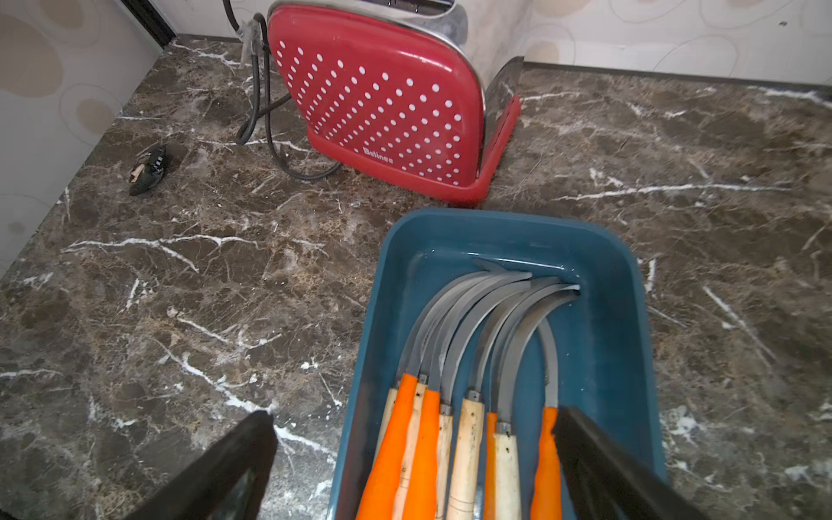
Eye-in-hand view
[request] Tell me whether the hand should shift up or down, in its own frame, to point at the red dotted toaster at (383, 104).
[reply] It's up.
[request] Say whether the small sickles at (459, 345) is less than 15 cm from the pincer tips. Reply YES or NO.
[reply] NO
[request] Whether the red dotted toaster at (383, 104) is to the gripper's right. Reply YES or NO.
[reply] NO
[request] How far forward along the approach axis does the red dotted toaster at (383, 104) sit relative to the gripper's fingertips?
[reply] 10.4 in in the pointing direction.
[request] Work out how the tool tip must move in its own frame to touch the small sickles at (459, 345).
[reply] Move the gripper 1.8 in to the right, 5.2 in down and 7.2 in forward.
